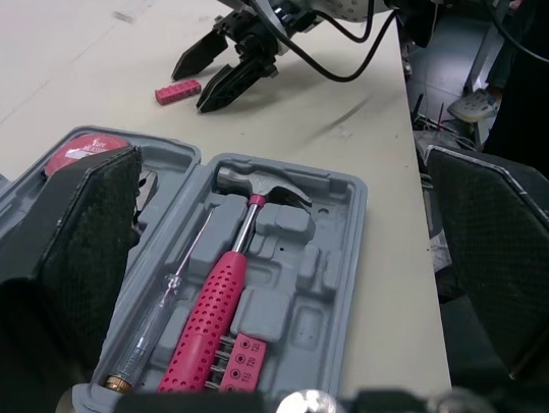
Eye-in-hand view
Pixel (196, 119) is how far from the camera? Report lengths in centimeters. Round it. 39 centimeters
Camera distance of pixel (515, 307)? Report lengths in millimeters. 68 millimeters
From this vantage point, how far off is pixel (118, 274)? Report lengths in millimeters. 82 millimeters
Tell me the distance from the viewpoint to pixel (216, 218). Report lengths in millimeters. 266 millimeters
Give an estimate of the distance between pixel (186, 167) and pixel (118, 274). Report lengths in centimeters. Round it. 24 centimeters
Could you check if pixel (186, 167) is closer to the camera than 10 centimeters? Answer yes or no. no
